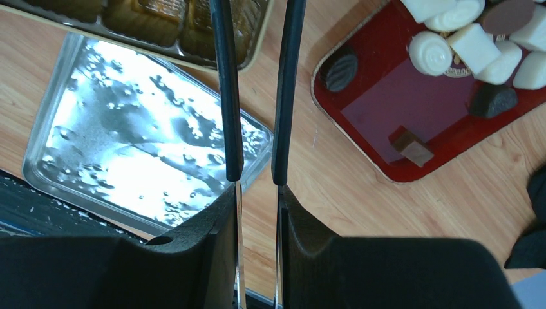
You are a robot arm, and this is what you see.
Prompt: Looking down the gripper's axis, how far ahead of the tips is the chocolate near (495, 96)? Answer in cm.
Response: 10.7 cm

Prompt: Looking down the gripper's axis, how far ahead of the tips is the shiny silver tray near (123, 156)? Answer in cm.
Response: 8.7 cm

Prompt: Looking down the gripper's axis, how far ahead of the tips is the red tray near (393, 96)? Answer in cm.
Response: 11.7 cm

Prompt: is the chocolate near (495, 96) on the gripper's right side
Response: yes

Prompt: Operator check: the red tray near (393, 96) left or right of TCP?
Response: right

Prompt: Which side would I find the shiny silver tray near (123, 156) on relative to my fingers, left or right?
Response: left

